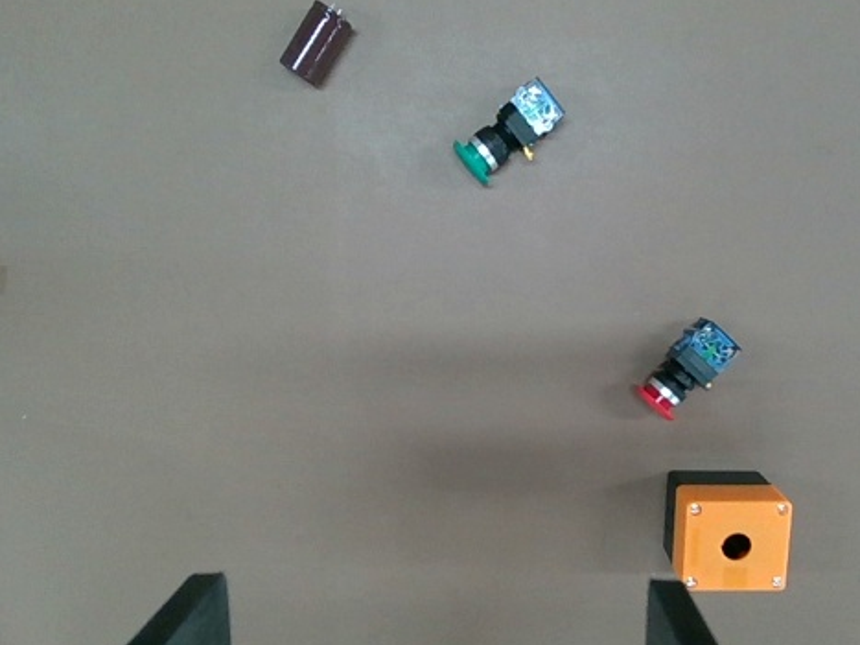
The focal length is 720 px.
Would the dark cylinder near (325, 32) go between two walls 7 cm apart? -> yes
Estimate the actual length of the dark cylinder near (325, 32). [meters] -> 0.05 m or so.
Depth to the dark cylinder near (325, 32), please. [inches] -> Looks like 20 in.
